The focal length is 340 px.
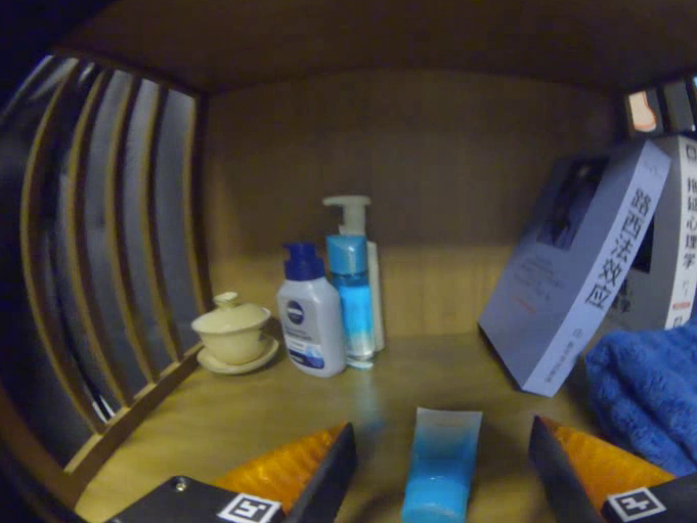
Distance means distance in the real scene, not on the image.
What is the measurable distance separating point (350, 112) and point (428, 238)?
0.19 m

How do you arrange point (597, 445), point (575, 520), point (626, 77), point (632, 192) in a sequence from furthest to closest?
point (626, 77)
point (632, 192)
point (597, 445)
point (575, 520)

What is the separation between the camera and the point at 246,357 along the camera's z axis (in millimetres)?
302

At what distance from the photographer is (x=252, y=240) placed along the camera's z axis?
0.37 metres

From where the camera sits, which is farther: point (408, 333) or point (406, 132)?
point (408, 333)

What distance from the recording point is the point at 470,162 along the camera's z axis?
0.34m

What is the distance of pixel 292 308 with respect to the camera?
0.28 m

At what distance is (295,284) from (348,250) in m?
0.06

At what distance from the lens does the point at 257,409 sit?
24.4cm

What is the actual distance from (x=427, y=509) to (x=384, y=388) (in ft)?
0.52

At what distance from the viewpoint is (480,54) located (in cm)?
27.3

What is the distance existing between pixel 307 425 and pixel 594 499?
0.20 m

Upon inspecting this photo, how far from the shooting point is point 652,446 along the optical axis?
3.43 inches

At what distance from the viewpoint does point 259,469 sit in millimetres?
96

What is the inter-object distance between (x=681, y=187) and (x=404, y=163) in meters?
0.27

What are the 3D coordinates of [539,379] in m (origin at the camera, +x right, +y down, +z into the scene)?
(0.139, 0.100, 0.204)

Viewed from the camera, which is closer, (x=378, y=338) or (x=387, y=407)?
(x=387, y=407)

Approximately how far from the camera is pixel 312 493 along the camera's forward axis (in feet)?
0.26

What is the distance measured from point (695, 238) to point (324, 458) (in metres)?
0.30

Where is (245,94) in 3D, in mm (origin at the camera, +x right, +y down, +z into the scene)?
(-143, -232, 349)

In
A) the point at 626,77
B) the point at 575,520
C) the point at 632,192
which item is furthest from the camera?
the point at 626,77

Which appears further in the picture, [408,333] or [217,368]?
[408,333]

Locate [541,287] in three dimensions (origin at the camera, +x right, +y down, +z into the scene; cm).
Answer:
(16.1, 2.2, 24.6)
